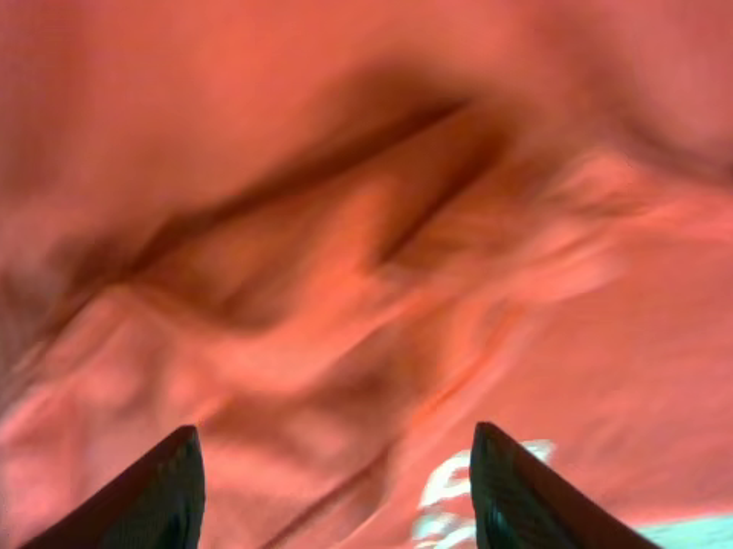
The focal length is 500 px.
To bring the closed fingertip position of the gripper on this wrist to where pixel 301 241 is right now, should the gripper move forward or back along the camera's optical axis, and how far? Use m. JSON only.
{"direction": "forward", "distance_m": 0.082}

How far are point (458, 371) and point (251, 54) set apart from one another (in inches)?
5.30

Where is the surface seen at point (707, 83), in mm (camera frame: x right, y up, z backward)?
(116, 65, -173)

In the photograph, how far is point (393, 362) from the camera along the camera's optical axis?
0.186m

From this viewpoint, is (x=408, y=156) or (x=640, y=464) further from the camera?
(x=640, y=464)

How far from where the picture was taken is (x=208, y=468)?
0.191 metres

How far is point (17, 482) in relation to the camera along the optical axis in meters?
0.188

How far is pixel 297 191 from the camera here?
0.569 ft

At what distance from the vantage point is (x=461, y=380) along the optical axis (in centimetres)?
18.9

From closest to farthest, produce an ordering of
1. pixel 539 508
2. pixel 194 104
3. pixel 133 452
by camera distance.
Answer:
1. pixel 539 508
2. pixel 194 104
3. pixel 133 452

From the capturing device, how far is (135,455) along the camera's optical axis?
18.8 centimetres

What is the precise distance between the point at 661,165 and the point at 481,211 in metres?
0.065

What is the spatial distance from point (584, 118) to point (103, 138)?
166 mm

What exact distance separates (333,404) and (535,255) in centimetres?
9.3

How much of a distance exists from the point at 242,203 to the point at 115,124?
0.051 m

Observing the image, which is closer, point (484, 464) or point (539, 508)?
point (539, 508)

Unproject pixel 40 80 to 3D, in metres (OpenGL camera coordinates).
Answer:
(-0.111, 0.067, -0.162)

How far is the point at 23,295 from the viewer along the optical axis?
175 millimetres

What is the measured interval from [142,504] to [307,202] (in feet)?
0.404

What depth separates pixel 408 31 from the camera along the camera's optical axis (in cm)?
16.6

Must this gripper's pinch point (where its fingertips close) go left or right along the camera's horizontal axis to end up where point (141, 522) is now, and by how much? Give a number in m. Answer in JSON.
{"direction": "left", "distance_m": 0.025}

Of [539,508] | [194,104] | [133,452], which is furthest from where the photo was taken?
[133,452]

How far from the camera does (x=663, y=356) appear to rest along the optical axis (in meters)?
0.190

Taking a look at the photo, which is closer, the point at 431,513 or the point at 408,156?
the point at 408,156

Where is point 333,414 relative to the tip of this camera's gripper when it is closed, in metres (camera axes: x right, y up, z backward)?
(-0.007, -0.019, -0.094)

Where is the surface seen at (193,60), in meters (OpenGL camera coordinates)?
(-0.058, 0.072, -0.164)

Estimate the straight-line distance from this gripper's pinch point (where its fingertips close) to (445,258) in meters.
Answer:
0.100
